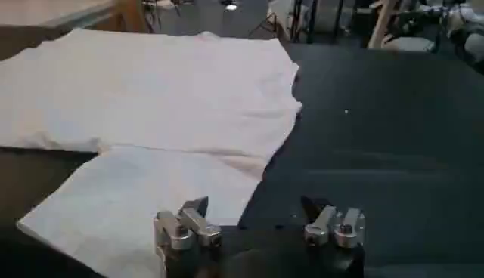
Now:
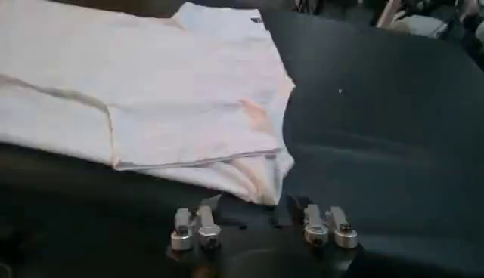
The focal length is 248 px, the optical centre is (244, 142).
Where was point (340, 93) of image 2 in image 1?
[346, 113]
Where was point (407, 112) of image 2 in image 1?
[418, 128]
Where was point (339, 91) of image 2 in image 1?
[346, 111]
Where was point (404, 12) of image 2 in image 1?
[391, 35]
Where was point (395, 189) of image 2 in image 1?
[422, 211]
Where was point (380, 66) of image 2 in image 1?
[381, 85]
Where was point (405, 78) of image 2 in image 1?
[410, 95]
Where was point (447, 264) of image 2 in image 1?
out of view
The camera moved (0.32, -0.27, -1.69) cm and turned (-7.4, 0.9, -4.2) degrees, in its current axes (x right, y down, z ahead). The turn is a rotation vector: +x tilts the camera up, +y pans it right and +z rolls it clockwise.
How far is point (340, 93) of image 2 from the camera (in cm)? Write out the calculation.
Match in image 1: (346, 113)
Lens distortion: small
Without the rotation = (346, 113) rotated by (7.4, -0.9, 4.2) degrees = (347, 88)
Disparity in x = 347 - 340 = 7 px, too small to triangulate
Estimated depth ≈ 40.3 cm
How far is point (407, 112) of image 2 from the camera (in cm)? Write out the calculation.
Match in image 1: (418, 128)
Lens distortion: small
Without the rotation = (418, 128) rotated by (7.4, -0.9, 4.2) degrees = (416, 109)
Disparity in x = 416 - 407 = 9 px, too small to triangulate
Estimated depth ≈ 38.5 cm
